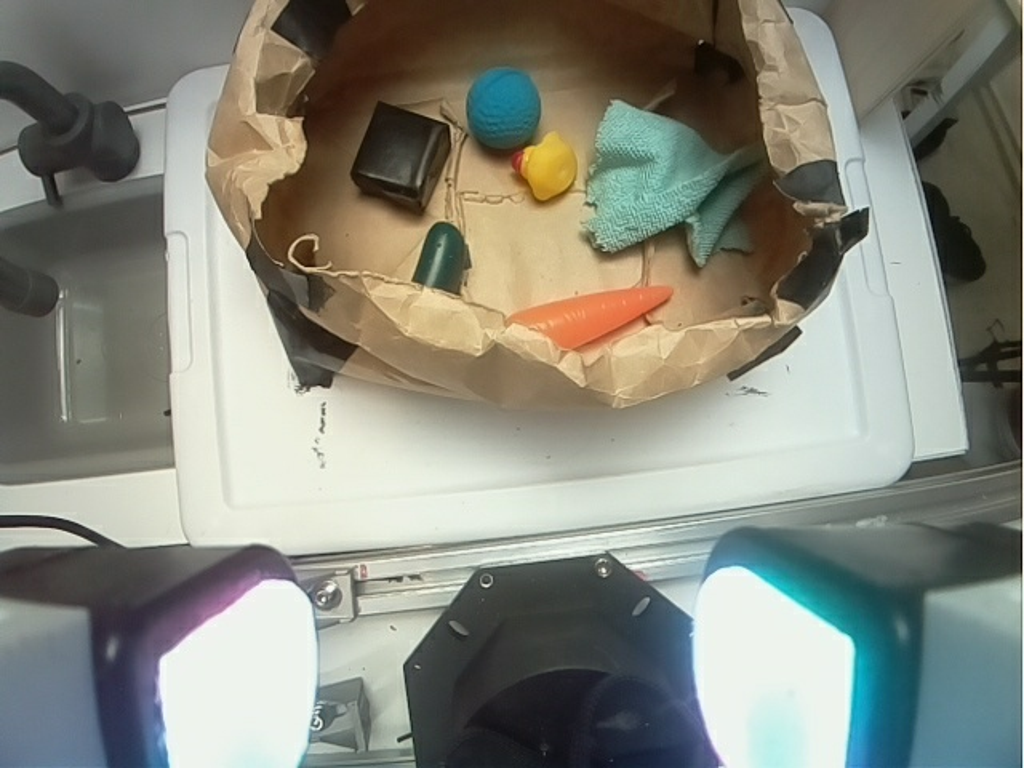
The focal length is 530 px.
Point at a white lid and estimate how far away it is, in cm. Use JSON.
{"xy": [528, 440], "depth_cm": 29.5}
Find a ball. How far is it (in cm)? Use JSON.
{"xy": [504, 108], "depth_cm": 27.2}
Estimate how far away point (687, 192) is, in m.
0.266
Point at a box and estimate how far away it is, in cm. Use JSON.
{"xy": [400, 154], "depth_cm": 28.1}
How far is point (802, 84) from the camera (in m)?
0.192
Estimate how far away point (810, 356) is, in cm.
29.5
